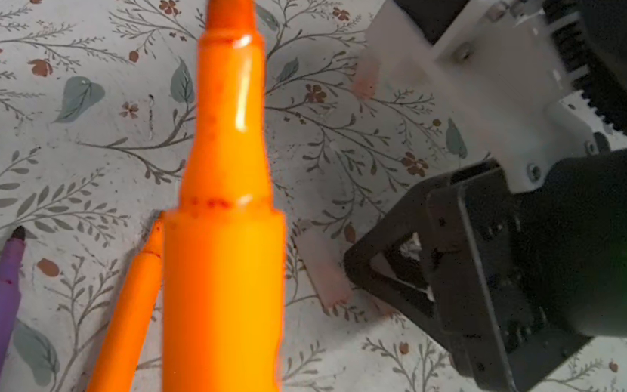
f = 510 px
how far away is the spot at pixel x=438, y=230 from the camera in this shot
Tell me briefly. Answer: I'd say 18.0 cm.
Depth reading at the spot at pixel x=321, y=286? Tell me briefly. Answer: 25.9 cm, roughly.
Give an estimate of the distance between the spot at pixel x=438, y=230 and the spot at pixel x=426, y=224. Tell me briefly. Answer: Best guess: 1.0 cm.
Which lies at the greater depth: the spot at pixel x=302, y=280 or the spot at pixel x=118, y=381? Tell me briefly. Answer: The spot at pixel x=302, y=280.
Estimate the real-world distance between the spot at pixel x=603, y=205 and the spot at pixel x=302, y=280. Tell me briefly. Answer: Best guess: 12.9 cm.
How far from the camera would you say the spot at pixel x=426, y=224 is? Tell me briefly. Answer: Close to 18.9 cm.
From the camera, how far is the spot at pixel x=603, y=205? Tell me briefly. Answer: The camera is 17.3 cm from the spot at pixel x=603, y=205.
